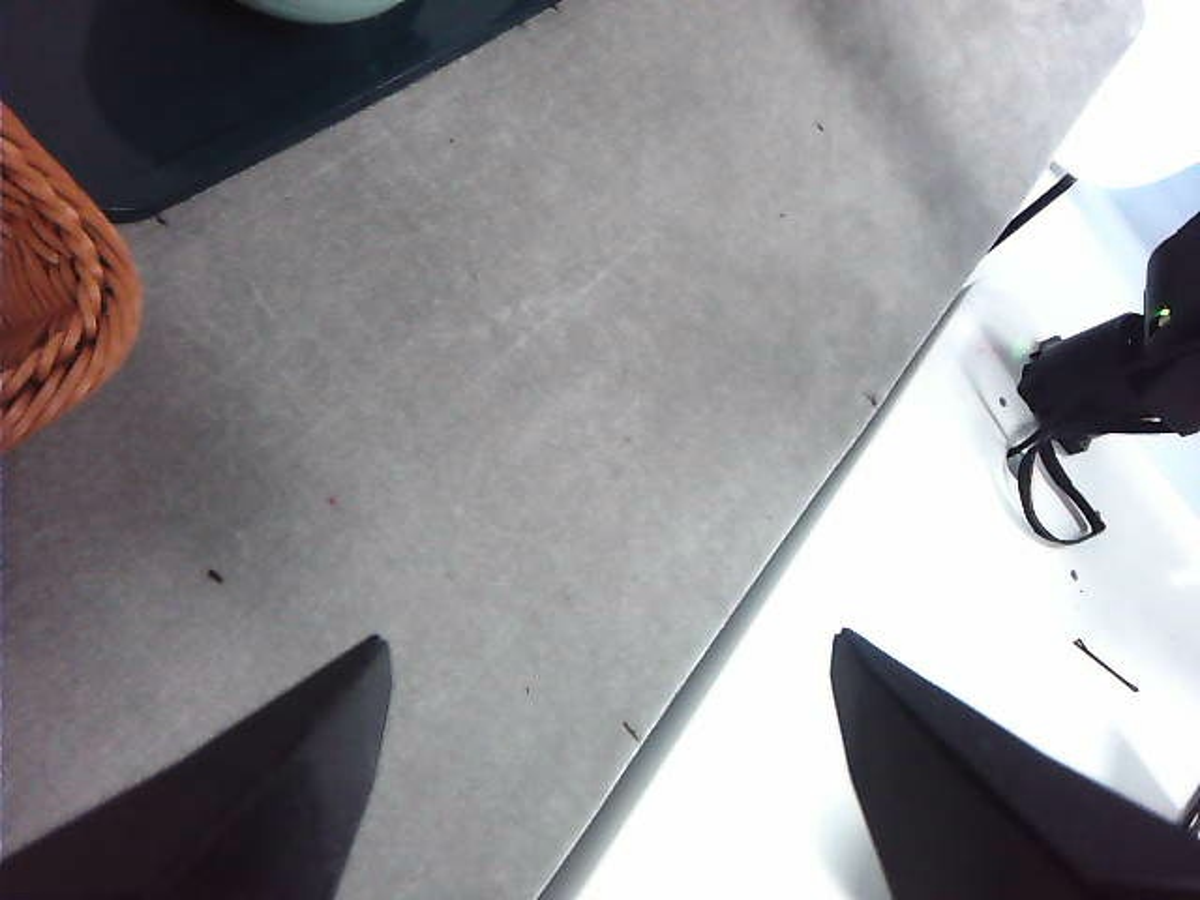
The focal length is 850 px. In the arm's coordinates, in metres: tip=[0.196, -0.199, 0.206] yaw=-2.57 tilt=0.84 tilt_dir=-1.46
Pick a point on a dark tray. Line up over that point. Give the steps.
Dark tray: pixel (156, 98)
Where the gripper would land: (366, 734)
Error right in the picture ≈ -0.096 m
Error up in the picture ≈ 0.207 m
Picture right, in the arm's axes = (cos(yaw), sin(yaw)) = (cos(-2.57), sin(-2.57)) = (-0.841, -0.541)
Picture up, in the arm's axes = (-sin(yaw), cos(yaw)) = (0.541, -0.841)
Move = error right × picture right + error up × picture up = -0.096 × (-0.841, -0.541) + 0.207 × (0.541, -0.841) = (0.193, -0.122) m
New position = tip + move = (0.196, -0.199) + (0.193, -0.122) = (0.389, -0.321) m
Distance to move = √(0.193² + (-0.122)²) = 0.228 m
Lined up before the move (within 0.02 m)? 0.228 ≥ 0.02, so no
